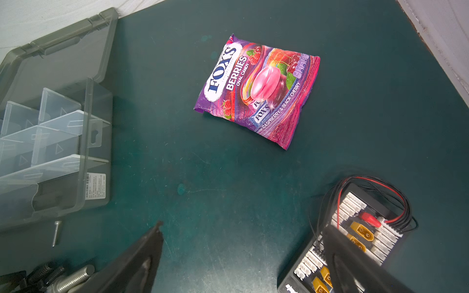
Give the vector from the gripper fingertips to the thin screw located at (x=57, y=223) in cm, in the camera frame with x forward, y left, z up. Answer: (16.8, 29.3, -7.1)
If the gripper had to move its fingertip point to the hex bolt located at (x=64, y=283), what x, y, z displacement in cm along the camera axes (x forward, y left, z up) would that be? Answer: (13.0, 24.2, -12.9)
